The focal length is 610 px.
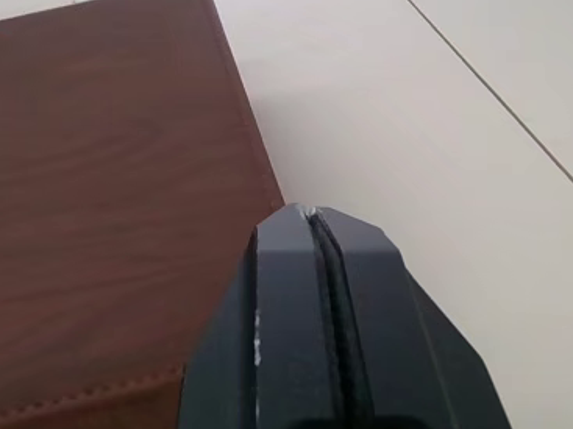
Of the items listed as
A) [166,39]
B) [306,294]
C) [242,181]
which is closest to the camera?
[306,294]

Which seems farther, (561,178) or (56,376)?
(561,178)

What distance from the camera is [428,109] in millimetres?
323

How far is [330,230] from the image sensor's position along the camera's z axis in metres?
0.08

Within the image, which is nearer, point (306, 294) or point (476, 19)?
point (306, 294)

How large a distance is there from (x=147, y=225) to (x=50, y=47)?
130 mm

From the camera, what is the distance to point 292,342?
2.51 inches

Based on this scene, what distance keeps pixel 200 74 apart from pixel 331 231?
175 millimetres

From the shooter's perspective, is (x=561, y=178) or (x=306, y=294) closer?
(x=306, y=294)

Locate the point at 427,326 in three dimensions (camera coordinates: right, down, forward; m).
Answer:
(0.016, 0.013, 0.071)

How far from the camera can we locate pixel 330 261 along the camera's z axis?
0.249 feet

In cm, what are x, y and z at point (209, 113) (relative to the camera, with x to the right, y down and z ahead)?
(-2.9, -3.7, 22.3)

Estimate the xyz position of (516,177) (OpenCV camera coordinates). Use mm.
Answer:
(106, -17, 285)

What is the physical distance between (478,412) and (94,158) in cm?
17.3

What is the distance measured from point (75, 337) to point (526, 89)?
0.27 metres

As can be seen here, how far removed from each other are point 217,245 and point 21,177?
80mm

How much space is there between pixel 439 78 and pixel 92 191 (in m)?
0.22

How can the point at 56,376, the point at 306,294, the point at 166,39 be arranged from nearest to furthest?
1. the point at 306,294
2. the point at 56,376
3. the point at 166,39

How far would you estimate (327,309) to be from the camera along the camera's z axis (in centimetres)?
6.9

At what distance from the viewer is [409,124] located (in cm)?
31.7

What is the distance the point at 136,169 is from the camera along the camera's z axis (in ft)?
0.67

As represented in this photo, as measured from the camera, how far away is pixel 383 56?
0.36 metres

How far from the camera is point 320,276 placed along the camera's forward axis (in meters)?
0.07
